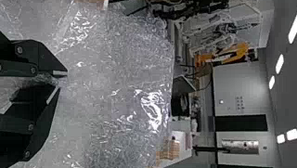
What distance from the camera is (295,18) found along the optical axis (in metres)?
4.89

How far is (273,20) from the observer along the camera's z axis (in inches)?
277.39

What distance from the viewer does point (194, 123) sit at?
4.790 feet

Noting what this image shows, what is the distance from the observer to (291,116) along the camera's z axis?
6196mm

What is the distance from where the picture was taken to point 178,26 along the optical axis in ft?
15.45

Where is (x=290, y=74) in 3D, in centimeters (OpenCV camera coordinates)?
(418.0, -27.3, 592.1)

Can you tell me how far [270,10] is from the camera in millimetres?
6359

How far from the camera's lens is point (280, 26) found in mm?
6361

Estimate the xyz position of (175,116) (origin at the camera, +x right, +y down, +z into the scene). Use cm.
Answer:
(21.8, 26.1, 161.6)

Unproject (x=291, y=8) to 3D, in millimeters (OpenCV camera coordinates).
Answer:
(3741, -1965, 5223)

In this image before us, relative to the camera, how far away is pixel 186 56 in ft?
17.43

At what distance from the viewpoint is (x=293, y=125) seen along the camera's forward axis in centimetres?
605.4

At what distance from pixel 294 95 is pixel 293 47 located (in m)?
1.42
